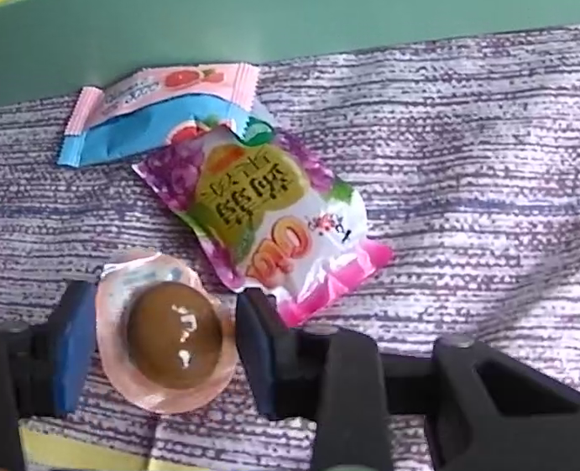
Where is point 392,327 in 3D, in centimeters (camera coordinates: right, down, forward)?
(3.0, 2.7, 17.7)

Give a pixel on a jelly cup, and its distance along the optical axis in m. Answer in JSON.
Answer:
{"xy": [171, 333], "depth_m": 0.132}

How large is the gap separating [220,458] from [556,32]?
180 millimetres

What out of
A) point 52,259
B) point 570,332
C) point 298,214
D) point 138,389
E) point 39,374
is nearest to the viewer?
point 39,374

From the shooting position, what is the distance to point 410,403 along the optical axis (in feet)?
0.32

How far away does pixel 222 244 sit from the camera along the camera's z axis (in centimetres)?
19.3

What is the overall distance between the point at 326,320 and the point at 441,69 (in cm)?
9.6

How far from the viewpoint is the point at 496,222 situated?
18.2cm

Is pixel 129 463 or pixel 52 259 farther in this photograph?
pixel 52 259

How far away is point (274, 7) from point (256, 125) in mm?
40

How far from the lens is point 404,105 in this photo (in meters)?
0.21

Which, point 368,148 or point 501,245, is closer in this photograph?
point 501,245

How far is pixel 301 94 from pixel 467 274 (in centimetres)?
8.7

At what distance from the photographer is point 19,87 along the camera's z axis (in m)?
0.24

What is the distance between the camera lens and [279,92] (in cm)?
22.0

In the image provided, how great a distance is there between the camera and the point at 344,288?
7.25 inches

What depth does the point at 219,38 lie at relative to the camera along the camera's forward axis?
212mm

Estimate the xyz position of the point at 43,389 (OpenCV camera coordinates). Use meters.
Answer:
(-0.037, 0.025, 0.089)
